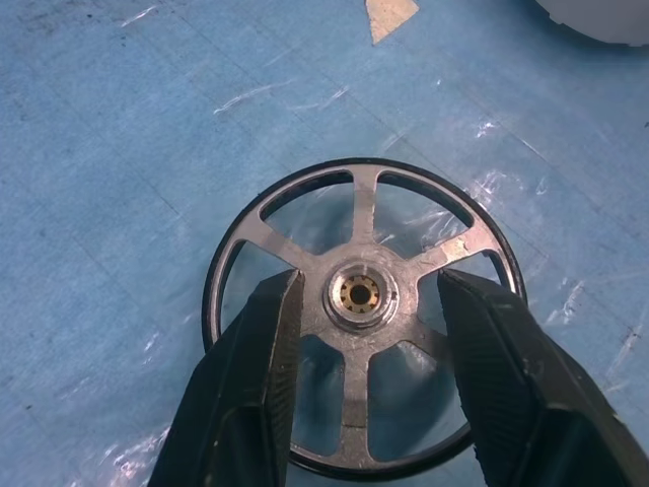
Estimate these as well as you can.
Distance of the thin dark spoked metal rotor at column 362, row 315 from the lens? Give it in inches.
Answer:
3.9
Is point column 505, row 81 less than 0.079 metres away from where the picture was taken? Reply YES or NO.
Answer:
NO
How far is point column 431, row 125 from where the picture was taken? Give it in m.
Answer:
0.152
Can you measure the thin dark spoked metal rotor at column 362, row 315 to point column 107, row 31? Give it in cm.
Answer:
14.8
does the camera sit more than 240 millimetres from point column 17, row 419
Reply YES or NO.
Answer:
NO
